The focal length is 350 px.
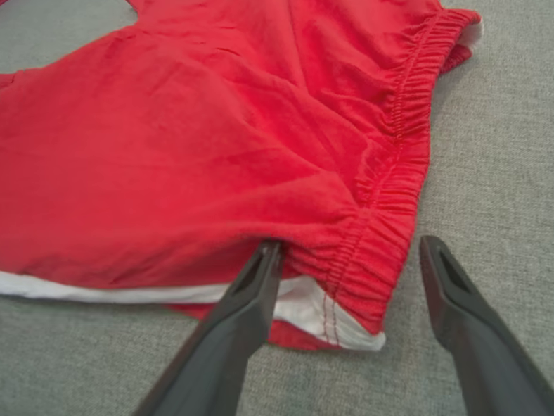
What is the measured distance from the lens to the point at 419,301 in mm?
119

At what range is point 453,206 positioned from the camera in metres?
0.13

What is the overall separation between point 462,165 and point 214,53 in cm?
14.0

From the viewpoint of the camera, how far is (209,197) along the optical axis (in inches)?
6.06

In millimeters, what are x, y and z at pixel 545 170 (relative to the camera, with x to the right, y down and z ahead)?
(116, -17, 132)

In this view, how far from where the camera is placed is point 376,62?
16.5cm

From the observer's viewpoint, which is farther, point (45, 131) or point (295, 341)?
point (45, 131)

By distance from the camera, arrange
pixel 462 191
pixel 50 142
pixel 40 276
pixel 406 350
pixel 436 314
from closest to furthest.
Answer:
1. pixel 436 314
2. pixel 406 350
3. pixel 462 191
4. pixel 40 276
5. pixel 50 142

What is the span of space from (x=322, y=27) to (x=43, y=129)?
159 mm

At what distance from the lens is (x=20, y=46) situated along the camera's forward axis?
1.070 feet

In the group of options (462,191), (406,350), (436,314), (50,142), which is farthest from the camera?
(50,142)

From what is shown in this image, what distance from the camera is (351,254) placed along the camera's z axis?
11.3cm

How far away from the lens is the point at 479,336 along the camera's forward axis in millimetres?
67

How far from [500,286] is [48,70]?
26.2 centimetres

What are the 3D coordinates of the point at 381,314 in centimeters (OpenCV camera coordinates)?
(3.4, 3.5, 10.7)

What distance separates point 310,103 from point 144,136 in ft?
0.28

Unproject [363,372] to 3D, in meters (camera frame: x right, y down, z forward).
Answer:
(0.030, 0.057, 0.114)

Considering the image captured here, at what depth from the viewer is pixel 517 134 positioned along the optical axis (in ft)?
0.48

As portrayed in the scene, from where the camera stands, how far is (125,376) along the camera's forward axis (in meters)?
0.14

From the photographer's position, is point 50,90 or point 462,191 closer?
point 462,191

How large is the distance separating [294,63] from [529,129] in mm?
120

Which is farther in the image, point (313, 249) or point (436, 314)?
point (313, 249)

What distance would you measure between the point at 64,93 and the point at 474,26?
227 mm
